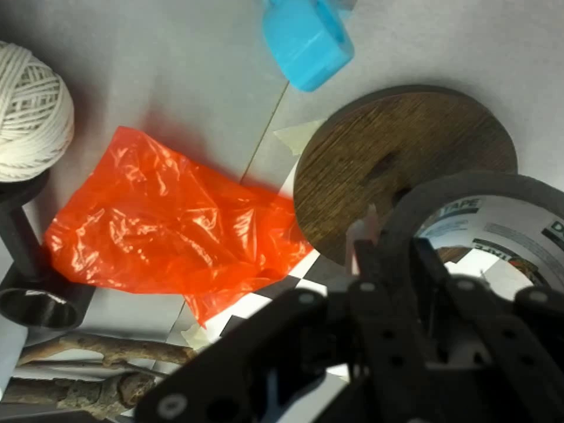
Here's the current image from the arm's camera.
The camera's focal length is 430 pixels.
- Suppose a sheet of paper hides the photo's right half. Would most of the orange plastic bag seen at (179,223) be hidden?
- No
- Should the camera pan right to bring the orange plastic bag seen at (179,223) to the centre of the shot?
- No
